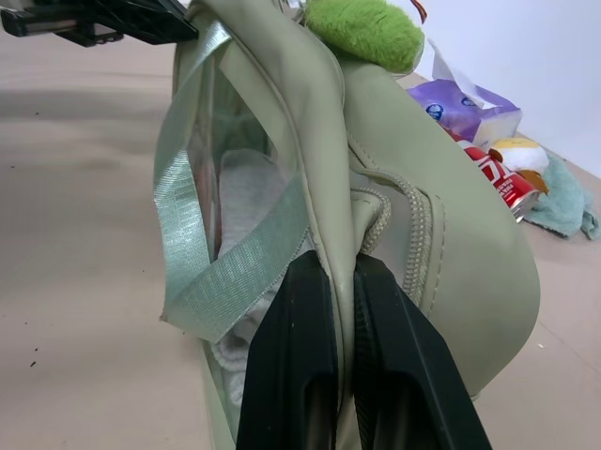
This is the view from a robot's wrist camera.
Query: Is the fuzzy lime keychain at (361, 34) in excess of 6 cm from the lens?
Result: yes
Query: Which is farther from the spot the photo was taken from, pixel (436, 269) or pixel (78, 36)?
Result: pixel (78, 36)
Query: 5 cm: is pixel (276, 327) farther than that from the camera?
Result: yes
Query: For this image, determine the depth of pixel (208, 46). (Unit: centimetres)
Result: roughly 17.2 cm
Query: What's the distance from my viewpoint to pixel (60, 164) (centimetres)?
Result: roughly 30.8 cm
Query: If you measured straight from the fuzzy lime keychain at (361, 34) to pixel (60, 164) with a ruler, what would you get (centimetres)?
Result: roughly 27.6 cm
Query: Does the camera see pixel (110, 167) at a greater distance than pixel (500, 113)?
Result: no
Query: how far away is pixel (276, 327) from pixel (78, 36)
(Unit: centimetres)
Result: roughly 25.9 cm
